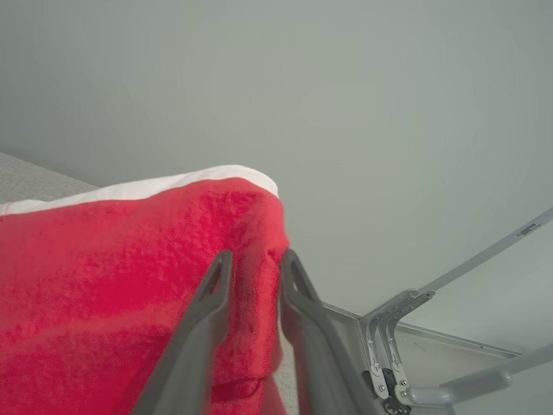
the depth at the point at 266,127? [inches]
about 18.1 inches
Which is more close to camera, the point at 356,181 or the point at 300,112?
the point at 300,112
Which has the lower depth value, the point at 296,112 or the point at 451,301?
the point at 296,112
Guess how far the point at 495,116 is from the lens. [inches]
about 18.0 inches
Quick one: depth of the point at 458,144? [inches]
about 19.1 inches
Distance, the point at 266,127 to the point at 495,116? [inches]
about 13.5 inches
